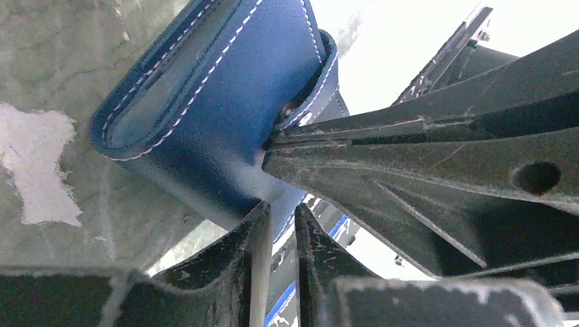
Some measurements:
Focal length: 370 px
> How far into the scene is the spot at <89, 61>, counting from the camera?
That's 3.3 in.
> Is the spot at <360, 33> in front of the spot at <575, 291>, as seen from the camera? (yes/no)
no
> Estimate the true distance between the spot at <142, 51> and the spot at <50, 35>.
My estimate is 0.9 in.
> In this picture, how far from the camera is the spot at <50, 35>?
Its depth is about 2.9 in.
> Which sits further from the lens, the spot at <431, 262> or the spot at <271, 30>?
I think the spot at <431, 262>.
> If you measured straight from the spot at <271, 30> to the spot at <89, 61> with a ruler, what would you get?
That's roughly 1.9 in.
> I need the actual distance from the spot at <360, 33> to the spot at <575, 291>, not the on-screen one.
About 5.6 in apart.
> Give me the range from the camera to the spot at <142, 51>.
About 3.7 in from the camera.
